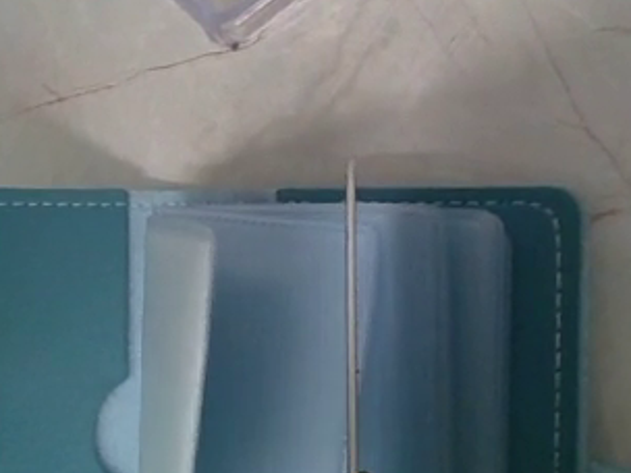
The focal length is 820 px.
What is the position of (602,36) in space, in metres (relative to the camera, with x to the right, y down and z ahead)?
(0.045, -0.031, 0.126)

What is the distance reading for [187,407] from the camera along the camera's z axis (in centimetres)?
13.7

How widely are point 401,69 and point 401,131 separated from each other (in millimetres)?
11

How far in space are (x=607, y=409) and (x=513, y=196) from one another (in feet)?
0.121

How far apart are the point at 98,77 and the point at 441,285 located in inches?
4.04

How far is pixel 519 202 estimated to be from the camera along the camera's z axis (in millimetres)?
128

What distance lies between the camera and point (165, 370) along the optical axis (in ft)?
0.461

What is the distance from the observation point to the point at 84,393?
171 millimetres

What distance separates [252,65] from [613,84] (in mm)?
71

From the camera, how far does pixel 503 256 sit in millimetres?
127

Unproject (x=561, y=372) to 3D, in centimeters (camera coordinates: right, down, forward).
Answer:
(3.8, 2.1, 12.5)

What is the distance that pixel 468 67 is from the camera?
138 millimetres

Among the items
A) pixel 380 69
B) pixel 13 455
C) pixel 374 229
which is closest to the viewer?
pixel 374 229

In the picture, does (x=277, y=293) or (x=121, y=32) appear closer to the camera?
(x=277, y=293)

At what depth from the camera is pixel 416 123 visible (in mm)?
144

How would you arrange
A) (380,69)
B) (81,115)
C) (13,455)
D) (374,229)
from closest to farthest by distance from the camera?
(374,229) → (380,69) → (13,455) → (81,115)

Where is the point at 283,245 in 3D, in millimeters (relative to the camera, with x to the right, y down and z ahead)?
(-5, 1, 127)

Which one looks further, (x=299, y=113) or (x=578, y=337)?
(x=299, y=113)

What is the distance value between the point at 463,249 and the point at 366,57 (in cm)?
4.4

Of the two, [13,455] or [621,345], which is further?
[13,455]

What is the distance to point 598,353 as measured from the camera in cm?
12.8

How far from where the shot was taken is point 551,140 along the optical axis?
5.16 inches
